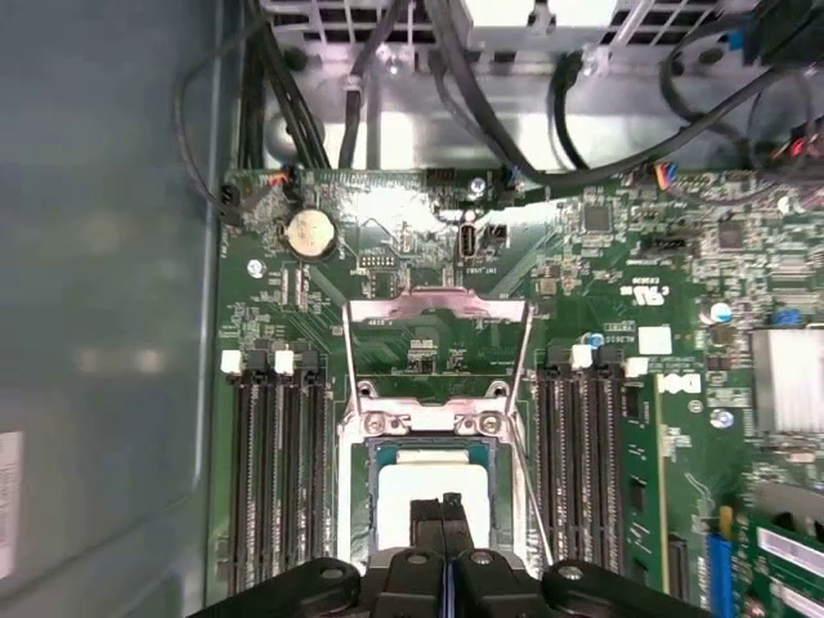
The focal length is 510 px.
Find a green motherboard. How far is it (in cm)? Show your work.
Pixel: (559, 341)
Edge pixels: (214, 382), (754, 396)
Span in the image = √((754 − 214)² + (396 − 382)²) = 540 px
Real span ≈ 22.5 cm
Depth = focal length × real span / span in the image = 510 × 22.5 / 540 = 21.2 cm
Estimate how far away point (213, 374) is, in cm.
21.1
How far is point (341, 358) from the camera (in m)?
0.213
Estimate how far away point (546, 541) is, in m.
0.203
